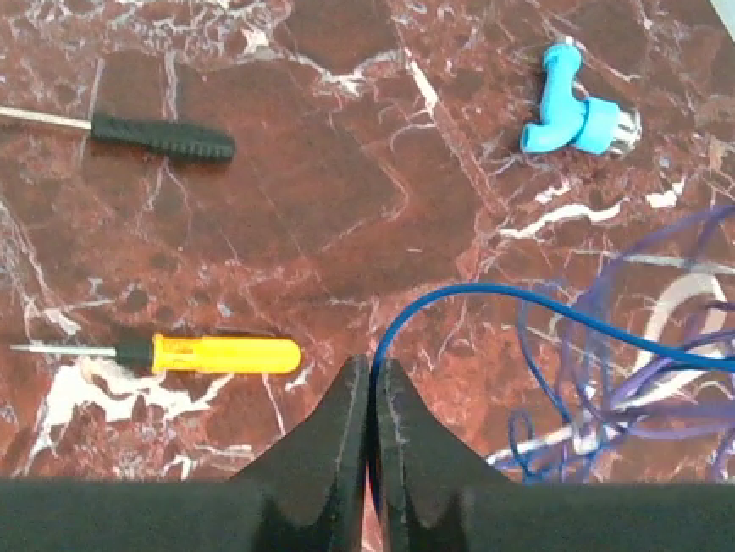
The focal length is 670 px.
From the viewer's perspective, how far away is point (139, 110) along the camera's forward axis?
1.213 ft

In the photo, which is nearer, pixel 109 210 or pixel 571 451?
pixel 109 210

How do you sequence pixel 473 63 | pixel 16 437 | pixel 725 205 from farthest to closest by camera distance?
pixel 725 205, pixel 473 63, pixel 16 437

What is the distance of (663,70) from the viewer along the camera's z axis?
0.57 m

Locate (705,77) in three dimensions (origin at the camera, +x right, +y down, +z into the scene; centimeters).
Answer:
(30.2, -17.7, 58.7)

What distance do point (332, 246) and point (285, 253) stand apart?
2.9 cm

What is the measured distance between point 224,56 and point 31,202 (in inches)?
5.73

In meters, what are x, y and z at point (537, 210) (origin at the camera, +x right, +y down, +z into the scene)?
(0.117, -0.044, 0.453)

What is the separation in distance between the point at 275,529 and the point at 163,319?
309mm

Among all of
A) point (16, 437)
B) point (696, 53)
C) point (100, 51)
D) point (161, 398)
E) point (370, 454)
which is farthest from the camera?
point (696, 53)

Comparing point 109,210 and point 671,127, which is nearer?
point 109,210

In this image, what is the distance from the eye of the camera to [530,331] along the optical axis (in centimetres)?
41.4

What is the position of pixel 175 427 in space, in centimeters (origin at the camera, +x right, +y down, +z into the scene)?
(-9.2, 7.2, 31.5)

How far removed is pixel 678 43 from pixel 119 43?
47.6 cm

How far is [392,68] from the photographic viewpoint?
1.479 feet

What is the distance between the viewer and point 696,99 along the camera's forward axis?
570 mm

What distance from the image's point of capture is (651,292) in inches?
18.31

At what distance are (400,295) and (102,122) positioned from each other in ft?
0.61

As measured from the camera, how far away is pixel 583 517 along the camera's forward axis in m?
0.03

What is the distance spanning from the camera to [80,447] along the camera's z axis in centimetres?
29.7

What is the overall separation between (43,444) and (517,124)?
1.187 feet

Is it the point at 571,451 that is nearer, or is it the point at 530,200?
the point at 571,451

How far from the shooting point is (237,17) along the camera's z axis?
1.371ft
